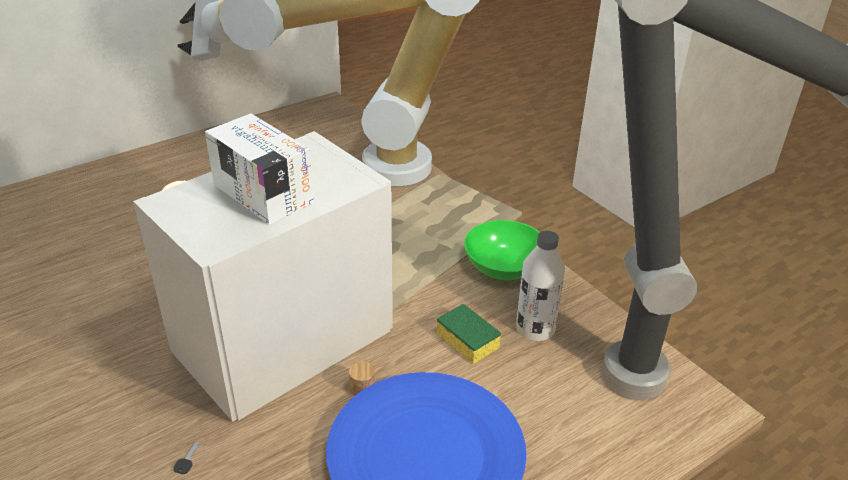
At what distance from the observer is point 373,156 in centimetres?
156.8

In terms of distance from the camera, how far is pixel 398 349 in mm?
1191

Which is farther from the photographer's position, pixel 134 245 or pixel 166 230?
pixel 134 245

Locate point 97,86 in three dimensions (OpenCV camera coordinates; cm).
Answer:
(-63.3, -29.8, 153.1)

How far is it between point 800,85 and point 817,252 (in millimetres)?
659

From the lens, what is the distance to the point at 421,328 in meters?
1.228

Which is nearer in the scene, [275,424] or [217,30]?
[275,424]

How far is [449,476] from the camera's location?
1007 millimetres

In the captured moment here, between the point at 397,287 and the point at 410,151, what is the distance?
0.347 metres

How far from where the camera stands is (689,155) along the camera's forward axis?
110.40 inches

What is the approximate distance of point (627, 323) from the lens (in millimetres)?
1090

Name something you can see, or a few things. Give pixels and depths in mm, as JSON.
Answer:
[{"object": "bottle", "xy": [541, 289], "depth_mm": 1149}, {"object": "sponge", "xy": [468, 333], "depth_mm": 1174}]

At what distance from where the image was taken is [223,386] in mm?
1037

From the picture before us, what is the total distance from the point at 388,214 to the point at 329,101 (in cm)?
81.2

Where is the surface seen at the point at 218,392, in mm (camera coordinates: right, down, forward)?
(-278, 206, 1067)

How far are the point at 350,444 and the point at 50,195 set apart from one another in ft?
2.784

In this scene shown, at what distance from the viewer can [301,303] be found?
104.9cm

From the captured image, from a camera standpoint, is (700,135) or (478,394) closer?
(478,394)
